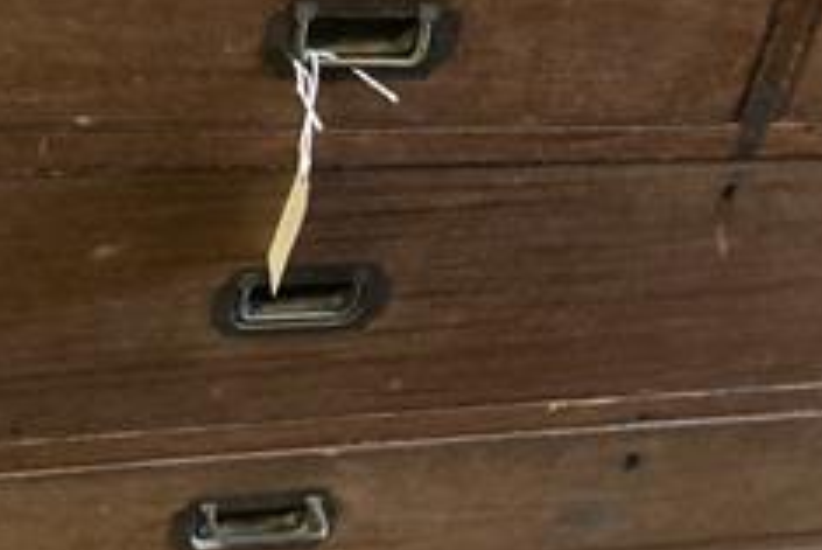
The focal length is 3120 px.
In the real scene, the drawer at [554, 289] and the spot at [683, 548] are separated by 0.29 metres, point to point.
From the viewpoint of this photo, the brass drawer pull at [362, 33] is 1.78 metres away.
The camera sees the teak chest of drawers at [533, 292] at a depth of 1.95 metres.
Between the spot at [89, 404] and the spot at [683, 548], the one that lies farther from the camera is the spot at [683, 548].
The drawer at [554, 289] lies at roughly 1.96 metres from the camera.
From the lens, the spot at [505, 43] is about 1.81 metres away.
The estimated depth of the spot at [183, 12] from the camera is 1.72 metres.
